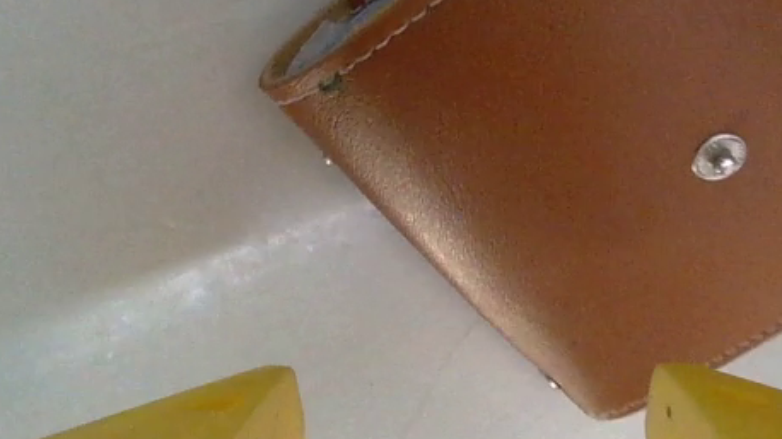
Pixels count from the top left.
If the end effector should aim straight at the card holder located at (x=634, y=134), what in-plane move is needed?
right 25 mm and up 29 mm

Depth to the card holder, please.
105 mm

